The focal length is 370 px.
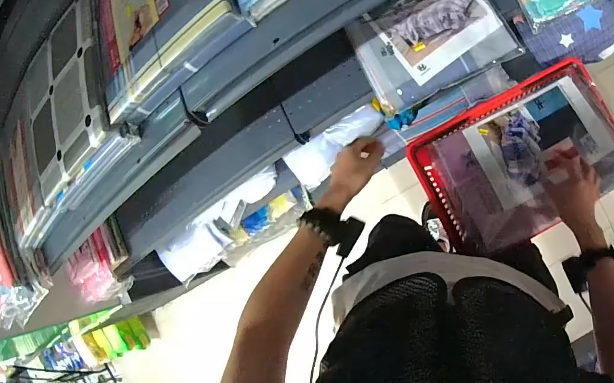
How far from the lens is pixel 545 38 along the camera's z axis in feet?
2.398

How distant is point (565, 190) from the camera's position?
53.5 centimetres

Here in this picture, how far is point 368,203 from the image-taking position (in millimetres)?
1485

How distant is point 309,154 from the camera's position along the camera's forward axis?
3.449ft

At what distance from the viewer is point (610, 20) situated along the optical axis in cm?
65.9

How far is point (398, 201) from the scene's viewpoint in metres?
1.490

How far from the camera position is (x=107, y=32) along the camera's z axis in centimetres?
47.4

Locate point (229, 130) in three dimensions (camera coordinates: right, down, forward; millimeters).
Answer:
(-178, -130, 804)

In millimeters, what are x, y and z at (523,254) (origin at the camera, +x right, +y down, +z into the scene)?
(503, 165, 758)

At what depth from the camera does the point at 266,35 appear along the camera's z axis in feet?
1.344

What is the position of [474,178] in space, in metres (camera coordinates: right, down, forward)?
(0.342, -0.023, 0.700)

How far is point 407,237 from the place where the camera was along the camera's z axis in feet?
3.207
